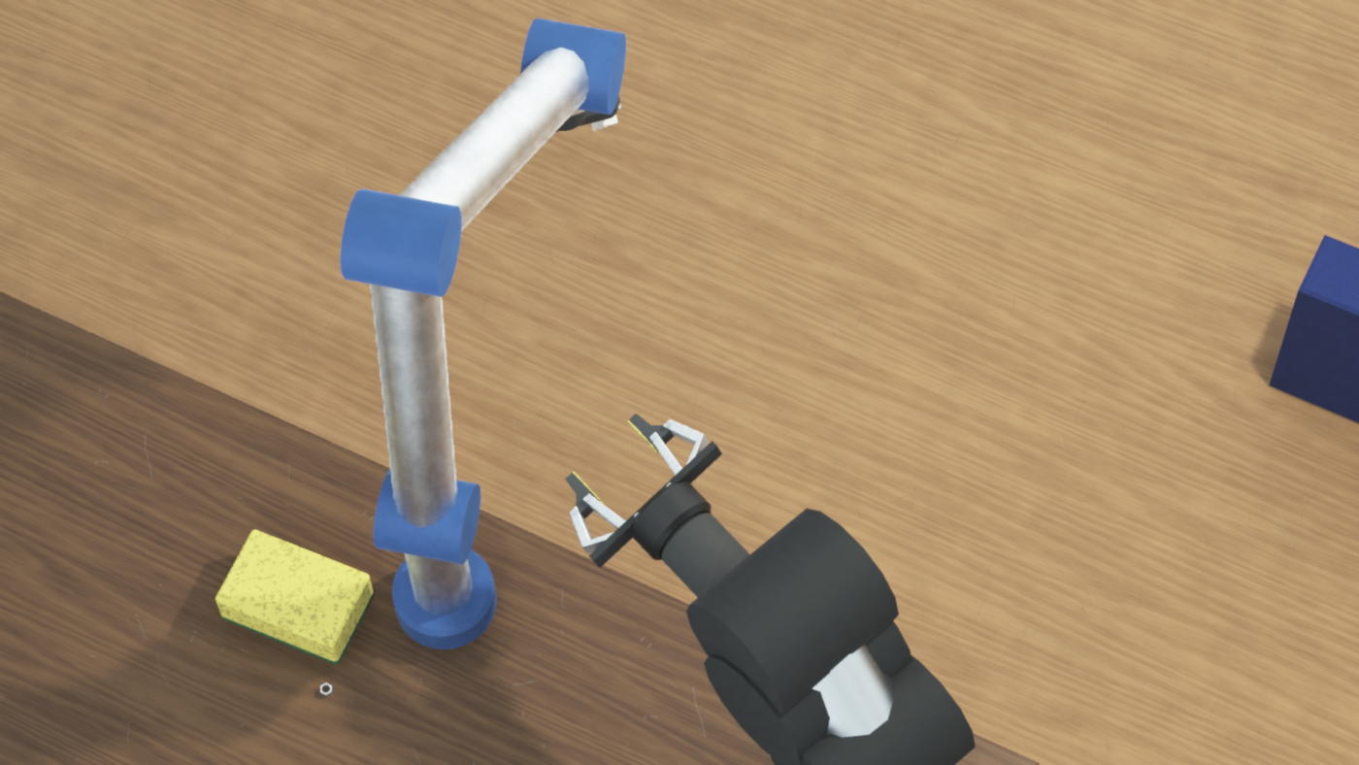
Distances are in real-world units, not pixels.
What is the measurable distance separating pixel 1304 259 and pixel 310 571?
4.834 ft

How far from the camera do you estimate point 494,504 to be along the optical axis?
11.703 feet

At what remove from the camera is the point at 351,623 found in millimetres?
2672

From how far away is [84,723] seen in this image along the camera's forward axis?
2.659 meters

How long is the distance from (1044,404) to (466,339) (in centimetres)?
65.9

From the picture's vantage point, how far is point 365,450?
3.601m

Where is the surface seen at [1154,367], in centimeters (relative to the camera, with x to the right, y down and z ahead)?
(53.7, -1.7, 362.9)

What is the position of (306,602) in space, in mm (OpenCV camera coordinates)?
(-309, 182, 2661)

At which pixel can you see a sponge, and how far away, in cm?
[295,596], 266.4 cm

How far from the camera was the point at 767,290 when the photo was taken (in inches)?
145.10

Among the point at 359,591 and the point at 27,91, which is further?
the point at 27,91

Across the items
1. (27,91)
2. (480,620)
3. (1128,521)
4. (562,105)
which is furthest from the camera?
(27,91)

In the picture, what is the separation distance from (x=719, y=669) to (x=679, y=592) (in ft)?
3.548

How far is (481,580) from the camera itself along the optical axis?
267.3cm

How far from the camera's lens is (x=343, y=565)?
2677mm

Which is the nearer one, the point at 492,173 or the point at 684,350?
the point at 492,173

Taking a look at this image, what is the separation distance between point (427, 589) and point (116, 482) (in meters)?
0.325

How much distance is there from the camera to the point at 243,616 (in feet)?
8.763
